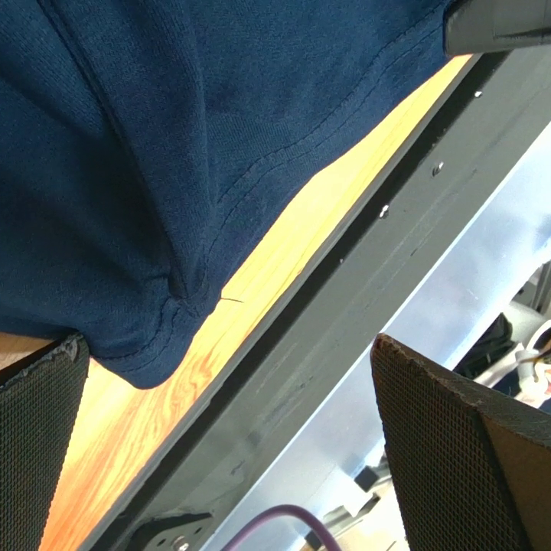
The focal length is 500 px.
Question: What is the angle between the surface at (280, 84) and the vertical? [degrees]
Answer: 85

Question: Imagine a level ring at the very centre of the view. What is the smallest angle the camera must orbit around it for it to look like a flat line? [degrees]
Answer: 28

